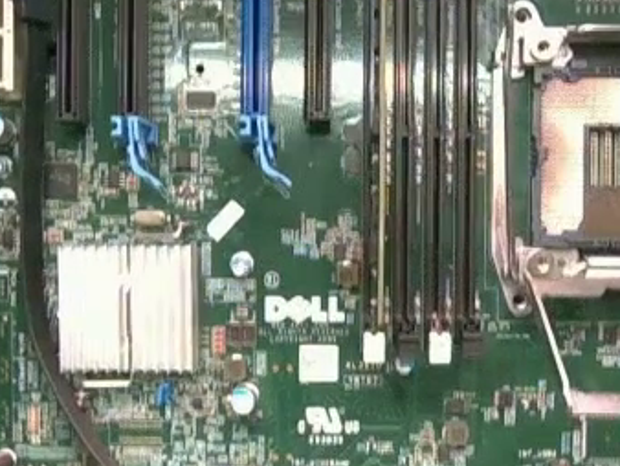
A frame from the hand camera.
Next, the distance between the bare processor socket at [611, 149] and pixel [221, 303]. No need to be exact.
5 inches

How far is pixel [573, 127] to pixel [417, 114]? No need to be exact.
2 inches

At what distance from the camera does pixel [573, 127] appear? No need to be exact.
9 inches

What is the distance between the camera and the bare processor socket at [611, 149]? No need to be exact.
9 inches

